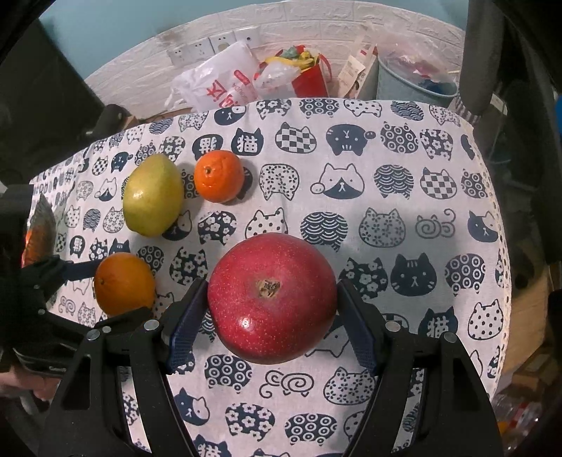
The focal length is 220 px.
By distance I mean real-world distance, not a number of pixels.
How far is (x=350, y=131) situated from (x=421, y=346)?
193 millimetres

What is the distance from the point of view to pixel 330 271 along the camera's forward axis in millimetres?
105

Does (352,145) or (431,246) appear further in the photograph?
(352,145)

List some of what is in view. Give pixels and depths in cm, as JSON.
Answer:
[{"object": "mandarin", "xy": [220, 176], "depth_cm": 17.2}, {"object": "white plastic bag", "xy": [218, 84], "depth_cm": 52.6}, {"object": "pear", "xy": [153, 195], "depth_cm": 16.8}, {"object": "orange", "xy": [125, 283], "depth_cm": 14.8}, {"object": "red apple", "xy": [272, 299], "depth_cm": 8.6}, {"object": "grey bucket", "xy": [407, 84], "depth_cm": 34.3}]

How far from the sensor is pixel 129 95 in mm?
691

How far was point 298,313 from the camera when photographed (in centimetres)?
8.4

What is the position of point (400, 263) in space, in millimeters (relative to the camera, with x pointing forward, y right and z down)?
(156, 107, 30)

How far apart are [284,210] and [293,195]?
0.02m

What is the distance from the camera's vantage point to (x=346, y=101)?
0.20 meters

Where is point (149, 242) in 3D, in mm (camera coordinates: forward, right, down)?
(212, -134, 16)

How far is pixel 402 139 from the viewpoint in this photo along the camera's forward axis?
0.18 metres

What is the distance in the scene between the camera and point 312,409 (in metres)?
0.13

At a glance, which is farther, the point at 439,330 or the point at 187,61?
the point at 187,61

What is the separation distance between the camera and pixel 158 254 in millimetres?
206

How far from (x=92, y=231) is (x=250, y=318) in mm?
282

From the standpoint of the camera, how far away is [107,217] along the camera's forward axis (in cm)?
23.1

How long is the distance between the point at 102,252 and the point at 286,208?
9.41 inches

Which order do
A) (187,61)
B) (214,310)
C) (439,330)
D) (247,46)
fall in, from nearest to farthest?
(214,310)
(439,330)
(247,46)
(187,61)
